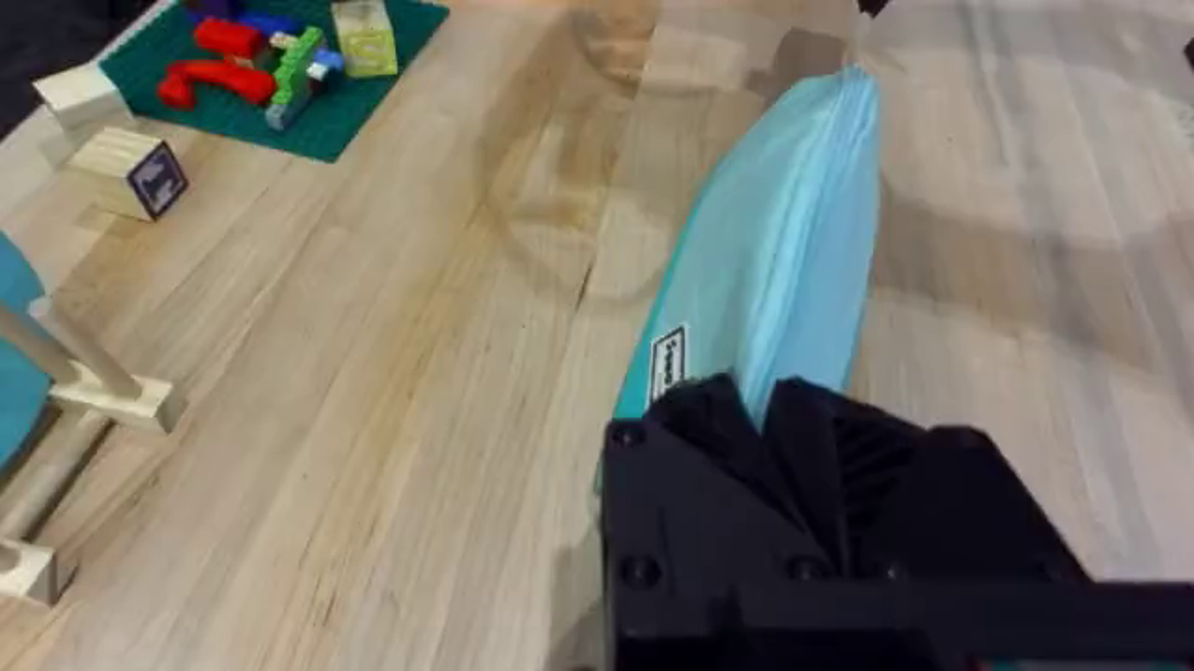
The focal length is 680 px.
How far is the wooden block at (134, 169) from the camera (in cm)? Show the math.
True span ≈ 4.2 cm
Endpoints: (96, 197), (169, 145)
Span in pixels = √((169 - 96)² + (197 - 145)²) = 90 px
Depth = focal length × true span / span in pixels = 680 × 4.2 / 90 = 31.7 cm
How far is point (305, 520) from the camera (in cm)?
25.2
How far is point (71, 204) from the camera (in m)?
0.333
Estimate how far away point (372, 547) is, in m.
0.249
